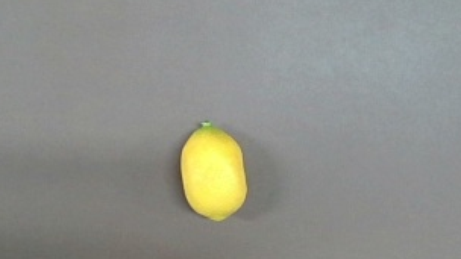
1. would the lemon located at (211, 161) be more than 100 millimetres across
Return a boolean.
false
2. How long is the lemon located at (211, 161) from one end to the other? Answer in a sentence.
Based on the photo, the length of the lemon located at (211, 161) is estimated at 95 millimetres.
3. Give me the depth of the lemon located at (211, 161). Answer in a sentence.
The range from the camera to the lemon located at (211, 161) is 534 millimetres.
